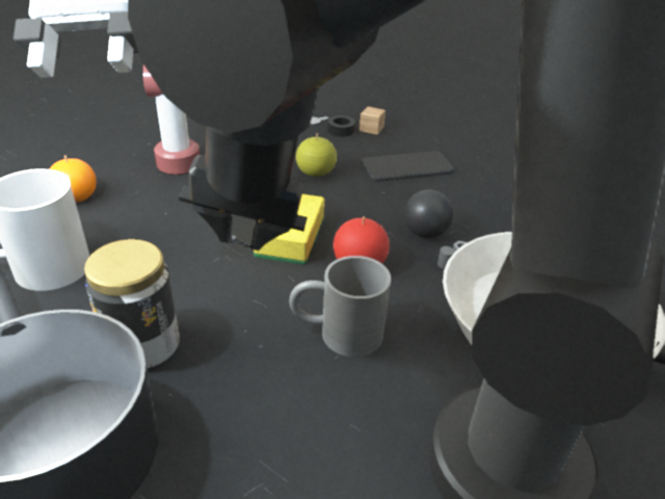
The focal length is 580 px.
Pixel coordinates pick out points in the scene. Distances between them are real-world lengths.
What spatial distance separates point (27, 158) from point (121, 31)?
0.557m

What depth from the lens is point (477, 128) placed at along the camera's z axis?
3.581 feet

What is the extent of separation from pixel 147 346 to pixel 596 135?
452 mm

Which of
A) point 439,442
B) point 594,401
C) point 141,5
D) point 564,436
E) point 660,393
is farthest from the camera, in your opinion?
point 660,393

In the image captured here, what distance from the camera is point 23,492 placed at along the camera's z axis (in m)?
0.405

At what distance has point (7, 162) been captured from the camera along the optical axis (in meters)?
0.918

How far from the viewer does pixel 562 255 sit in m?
0.336

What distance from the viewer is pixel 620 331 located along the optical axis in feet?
1.067

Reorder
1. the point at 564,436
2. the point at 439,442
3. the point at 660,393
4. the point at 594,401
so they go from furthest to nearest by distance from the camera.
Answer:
the point at 660,393, the point at 439,442, the point at 564,436, the point at 594,401

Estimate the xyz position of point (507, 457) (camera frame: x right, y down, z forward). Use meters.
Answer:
(0.137, 0.163, 0.452)

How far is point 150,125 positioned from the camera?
1045mm

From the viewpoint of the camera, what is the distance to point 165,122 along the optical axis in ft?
2.846

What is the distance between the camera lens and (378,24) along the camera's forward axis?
12.56 inches

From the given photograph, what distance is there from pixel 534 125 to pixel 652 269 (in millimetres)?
145

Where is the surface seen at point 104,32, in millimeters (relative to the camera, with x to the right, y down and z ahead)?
(-573, -544, 1448)

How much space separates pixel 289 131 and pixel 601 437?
0.423 metres

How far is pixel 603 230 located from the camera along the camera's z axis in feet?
1.050

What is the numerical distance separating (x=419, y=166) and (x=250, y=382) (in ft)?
1.647

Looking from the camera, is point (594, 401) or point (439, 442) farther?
point (439, 442)

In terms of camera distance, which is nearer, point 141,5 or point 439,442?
point 141,5

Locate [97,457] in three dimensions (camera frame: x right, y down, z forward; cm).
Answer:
(-17.4, 15.4, 42.6)

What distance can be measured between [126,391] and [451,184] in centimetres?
58.2
